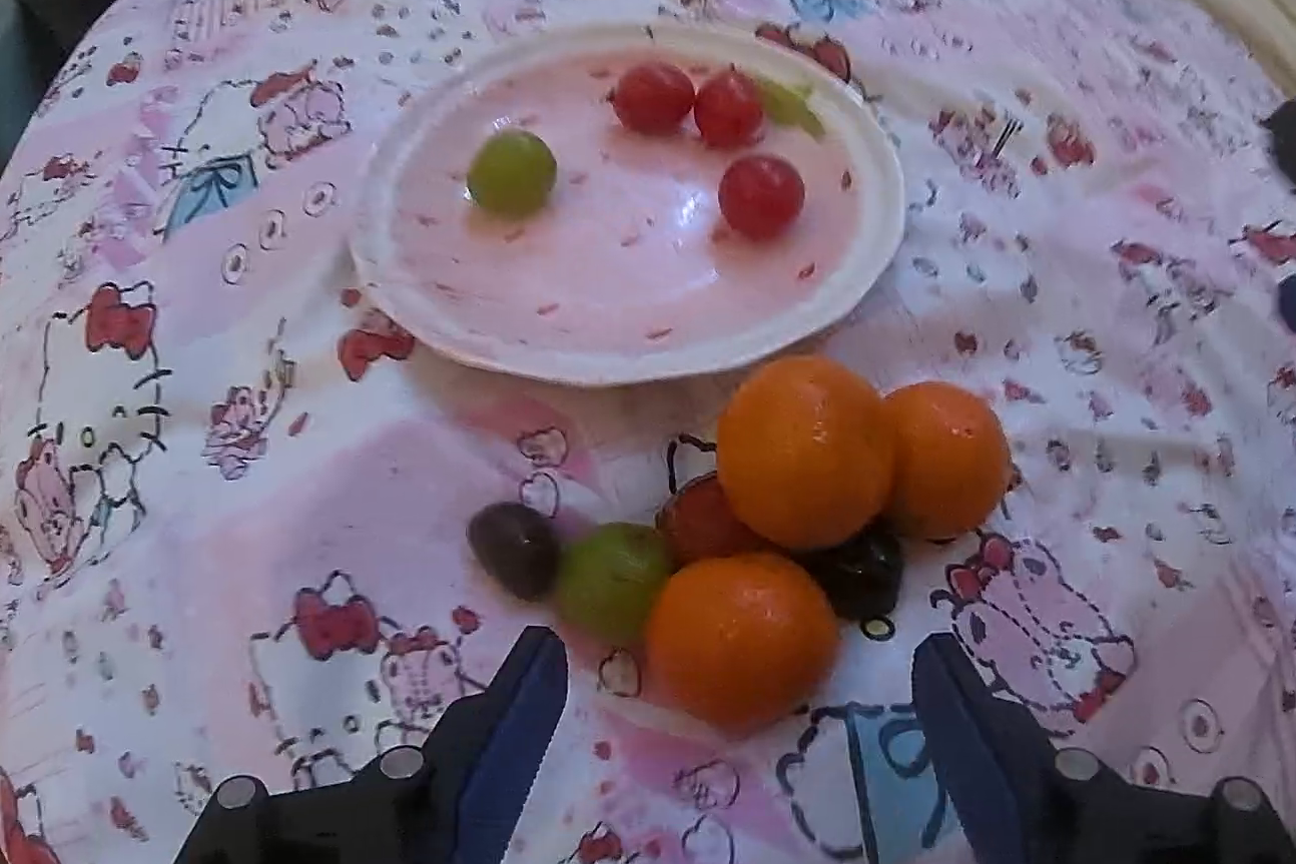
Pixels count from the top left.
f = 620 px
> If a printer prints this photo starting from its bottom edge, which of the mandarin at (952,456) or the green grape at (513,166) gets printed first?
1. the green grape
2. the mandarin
2. the mandarin
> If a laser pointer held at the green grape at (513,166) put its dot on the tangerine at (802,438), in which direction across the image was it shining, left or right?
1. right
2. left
1. right
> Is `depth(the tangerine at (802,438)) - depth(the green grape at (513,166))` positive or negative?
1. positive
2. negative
2. negative
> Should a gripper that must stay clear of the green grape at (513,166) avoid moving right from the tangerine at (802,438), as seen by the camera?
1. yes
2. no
2. no
